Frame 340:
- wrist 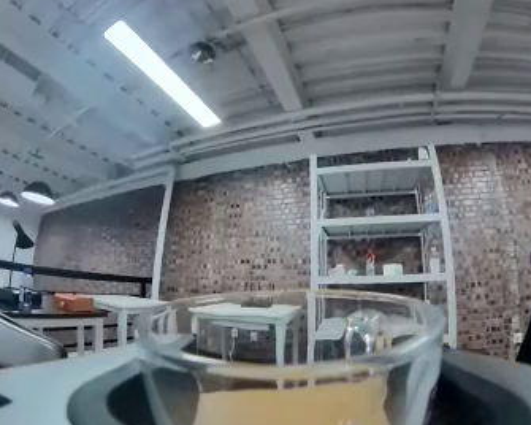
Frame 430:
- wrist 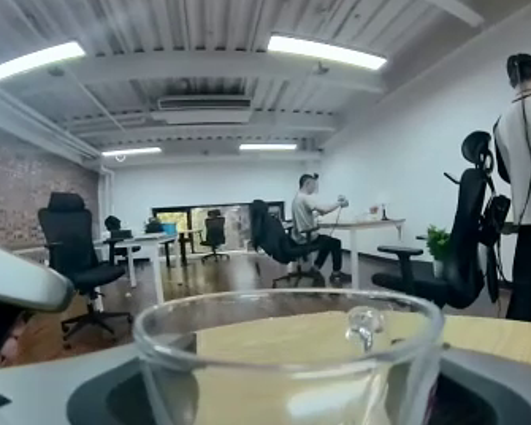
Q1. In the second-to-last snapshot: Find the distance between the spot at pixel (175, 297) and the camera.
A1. Somewhere near 295 cm.

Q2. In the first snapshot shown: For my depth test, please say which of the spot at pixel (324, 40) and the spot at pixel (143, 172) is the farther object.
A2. The spot at pixel (143, 172), it's more distant.

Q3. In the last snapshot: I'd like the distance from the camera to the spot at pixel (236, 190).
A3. Maybe 599 cm.

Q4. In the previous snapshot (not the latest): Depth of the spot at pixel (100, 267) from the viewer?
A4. Roughly 381 cm.

